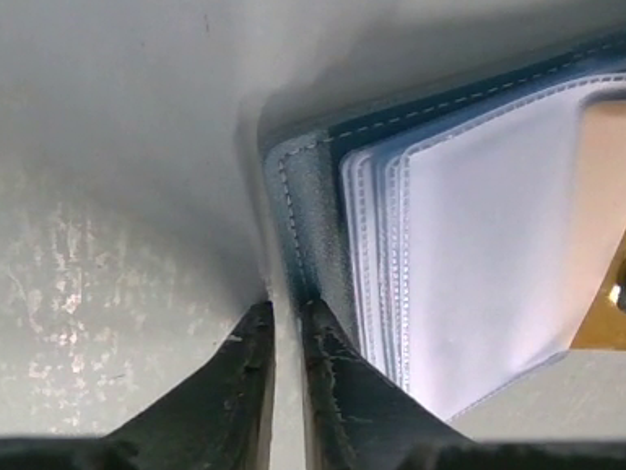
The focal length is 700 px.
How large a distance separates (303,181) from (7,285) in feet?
0.184

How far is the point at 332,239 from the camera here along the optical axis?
0.136 meters

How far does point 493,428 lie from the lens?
0.228 metres

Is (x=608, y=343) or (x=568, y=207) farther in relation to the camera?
(x=608, y=343)

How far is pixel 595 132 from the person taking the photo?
0.131 metres

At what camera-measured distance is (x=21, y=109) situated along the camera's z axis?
0.101 m

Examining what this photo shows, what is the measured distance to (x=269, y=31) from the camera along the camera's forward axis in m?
0.105

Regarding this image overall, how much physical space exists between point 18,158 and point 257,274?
0.173ft

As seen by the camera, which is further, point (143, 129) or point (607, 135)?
point (607, 135)

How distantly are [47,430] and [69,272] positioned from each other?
50 millimetres

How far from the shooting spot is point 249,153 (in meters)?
0.120

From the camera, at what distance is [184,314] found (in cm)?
14.3

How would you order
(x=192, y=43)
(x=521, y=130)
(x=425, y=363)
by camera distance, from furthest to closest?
(x=425, y=363) > (x=521, y=130) > (x=192, y=43)

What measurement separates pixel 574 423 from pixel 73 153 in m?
0.202

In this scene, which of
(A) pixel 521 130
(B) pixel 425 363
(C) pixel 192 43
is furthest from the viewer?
(B) pixel 425 363

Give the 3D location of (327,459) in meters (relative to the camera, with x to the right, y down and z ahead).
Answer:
(0.001, 0.022, 0.069)

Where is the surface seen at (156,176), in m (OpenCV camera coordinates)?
(-0.026, -0.010, 0.117)

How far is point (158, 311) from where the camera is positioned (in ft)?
0.458

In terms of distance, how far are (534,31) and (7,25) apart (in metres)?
0.085

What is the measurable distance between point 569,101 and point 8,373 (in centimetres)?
11.9

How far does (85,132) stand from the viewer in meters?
0.107

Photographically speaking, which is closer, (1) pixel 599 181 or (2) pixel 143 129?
(2) pixel 143 129

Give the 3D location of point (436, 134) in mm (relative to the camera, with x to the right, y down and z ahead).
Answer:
(21, -17, 119)
